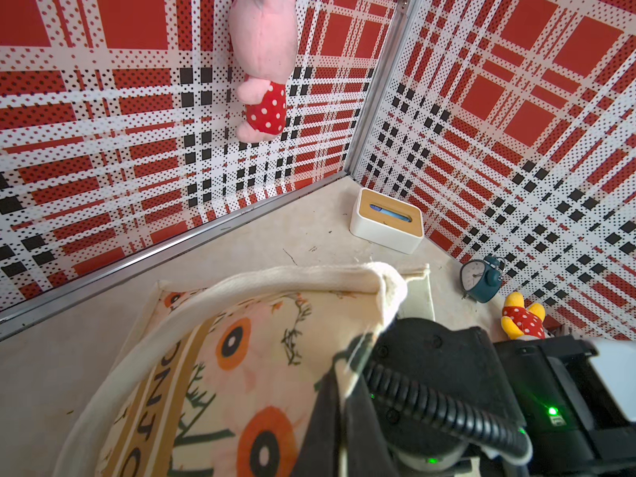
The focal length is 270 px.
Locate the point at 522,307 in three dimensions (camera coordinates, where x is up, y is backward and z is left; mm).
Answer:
(-146, -565, -461)

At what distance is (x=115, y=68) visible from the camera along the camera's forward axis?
0.342 metres

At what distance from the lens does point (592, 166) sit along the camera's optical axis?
1.673 feet

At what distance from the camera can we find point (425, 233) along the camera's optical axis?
0.825 metres

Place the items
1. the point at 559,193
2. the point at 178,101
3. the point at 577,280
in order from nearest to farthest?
the point at 178,101
the point at 559,193
the point at 577,280

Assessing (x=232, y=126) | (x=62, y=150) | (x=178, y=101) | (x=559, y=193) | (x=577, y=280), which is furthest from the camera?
(x=577, y=280)

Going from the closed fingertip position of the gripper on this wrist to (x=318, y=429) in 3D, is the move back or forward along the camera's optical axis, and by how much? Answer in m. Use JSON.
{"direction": "back", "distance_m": 0.027}

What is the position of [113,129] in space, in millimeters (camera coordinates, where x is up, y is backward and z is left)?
(137, -384, 273)

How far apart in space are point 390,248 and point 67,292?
2.033 feet

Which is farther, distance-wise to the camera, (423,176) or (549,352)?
(423,176)

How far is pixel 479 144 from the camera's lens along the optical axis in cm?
63.5

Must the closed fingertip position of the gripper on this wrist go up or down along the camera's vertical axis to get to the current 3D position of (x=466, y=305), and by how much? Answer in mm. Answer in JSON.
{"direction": "down", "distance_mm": 100}

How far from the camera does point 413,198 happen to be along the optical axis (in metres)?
0.807

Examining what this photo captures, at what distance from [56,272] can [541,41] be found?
951 mm

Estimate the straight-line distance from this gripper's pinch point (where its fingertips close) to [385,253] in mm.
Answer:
587

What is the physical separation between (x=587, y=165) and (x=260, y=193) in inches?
29.06

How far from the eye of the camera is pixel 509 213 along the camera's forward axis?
2.124 ft

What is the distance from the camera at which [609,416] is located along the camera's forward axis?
0.442ft

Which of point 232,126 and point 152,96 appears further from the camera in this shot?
point 232,126

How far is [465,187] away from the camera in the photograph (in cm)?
69.6

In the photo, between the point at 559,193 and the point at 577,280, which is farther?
the point at 577,280

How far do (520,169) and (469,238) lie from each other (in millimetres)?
216

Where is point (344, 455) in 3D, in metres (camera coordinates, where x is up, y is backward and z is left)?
(-0.052, -0.069, -0.007)

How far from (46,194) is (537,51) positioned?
0.861 meters

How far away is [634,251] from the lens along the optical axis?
1.691 ft

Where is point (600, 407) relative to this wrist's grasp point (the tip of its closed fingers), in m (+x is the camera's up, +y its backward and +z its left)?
(-0.041, -0.044, -0.152)

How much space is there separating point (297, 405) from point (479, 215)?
76.6cm
